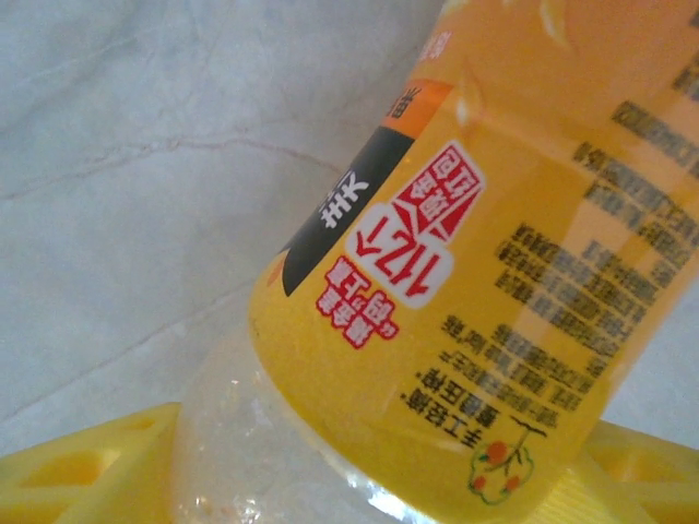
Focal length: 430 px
Is the orange-labelled bottle at x=492, y=273 more distant from the camera than 100 mm? No
What's the z-distance of the point at x=238, y=156 from the camera? Answer in millimeters. Number only. 104
How far does the point at x=380, y=69 lie from the point of view of this shot? Answer in millimeters. Number only. 100
Is the point at x=343, y=143 at less than 200 mm from the camera? Yes
Which is closer: the point at x=146, y=395, the point at x=284, y=88? point at x=284, y=88
Along the viewing direction, how far away is the point at x=107, y=310? Answer in millimeters. Number only. 113
distance from the point at x=343, y=143 to the orange-labelled bottle at x=492, y=273? Answer in millimeters. Number only. 61
